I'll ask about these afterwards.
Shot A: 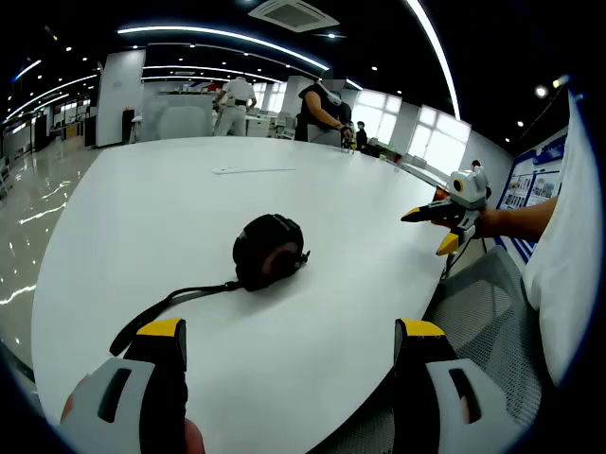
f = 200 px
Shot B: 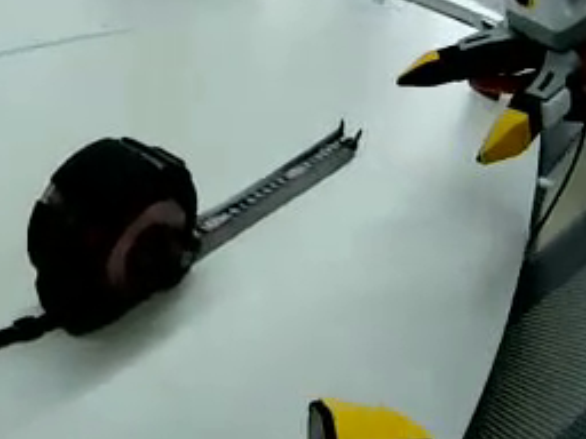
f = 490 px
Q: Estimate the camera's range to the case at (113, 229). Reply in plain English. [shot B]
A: It's 18.8 cm away.
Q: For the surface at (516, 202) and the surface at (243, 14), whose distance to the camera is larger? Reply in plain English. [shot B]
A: the surface at (243, 14)
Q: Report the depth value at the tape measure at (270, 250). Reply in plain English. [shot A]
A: Depth: 20.6 cm.
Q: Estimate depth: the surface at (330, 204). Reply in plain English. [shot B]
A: Roughly 38.5 cm.
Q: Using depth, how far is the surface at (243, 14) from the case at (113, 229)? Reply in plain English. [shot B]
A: I get 80.0 cm.
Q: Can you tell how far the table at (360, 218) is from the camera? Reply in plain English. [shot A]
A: That's 49.7 cm.
